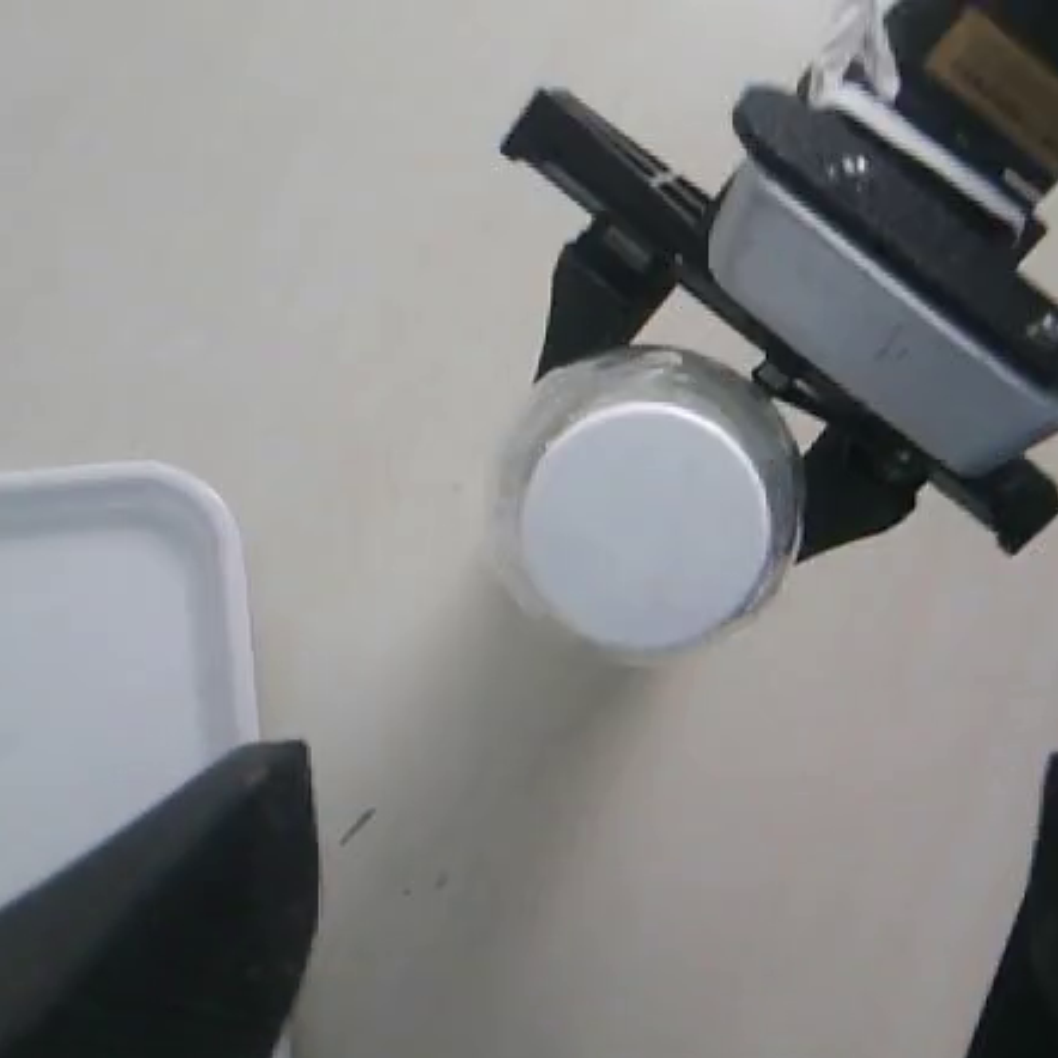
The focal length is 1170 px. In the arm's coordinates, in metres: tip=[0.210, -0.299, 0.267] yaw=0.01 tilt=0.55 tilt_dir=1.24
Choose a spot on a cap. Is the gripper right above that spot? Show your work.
Cap: at (642, 525)
Spot straight below the gripper: (509, 746)
Offset right in the picture: about 0.005 m
Offset up in the picture: about 0.041 m
Picture right, in the arm's axes = (cos(yaw), sin(yaw)) = (cos(0.01), sin(0.01)) = (1.000, 0.010)
Picture up, in the arm's axes = (-sin(yaw), cos(yaw)) = (-0.010, 1.000)
Move = offset right * picture right + offset up * picture up = 0.005 * (1.000, 0.010) + 0.041 * (-0.010, 1.000) = (0.005, 0.041) m
New position = tip + move = (0.210, -0.299) + (0.005, 0.041) = (0.215, -0.258) m
Distance to move = sqrt(0.005^2 + 0.041^2) = 0.041 m
Lined up (within 0.02 m)? 0.041 >= 0.02, so no
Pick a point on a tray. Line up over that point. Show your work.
Tray: at (61, 647)
Spot straight below the gripper: (509, 746)
Offset right in the picture: about -0.140 m
Offset up in the picture: about 0.031 m
Picture right, in the arm's axes = (cos(yaw), sin(yaw)) = (cos(0.01), sin(0.01)) = (1.000, 0.010)
Picture up, in the arm's axes = (-sin(yaw), cos(yaw)) = (-0.010, 1.000)
Move = offset right * picture right + offset up * picture up = -0.140 * (1.000, 0.010) + 0.031 * (-0.010, 1.000) = (-0.140, 0.030) m
New position = tip + move = (0.210, -0.299) + (-0.140, 0.030) = (0.070, -0.269) m
Distance to move = sqrt((-0.140)^2 + 0.030^2) = 0.143 m
Lined up to begin with (within 0.02 m)? 0.143 >= 0.02, so no
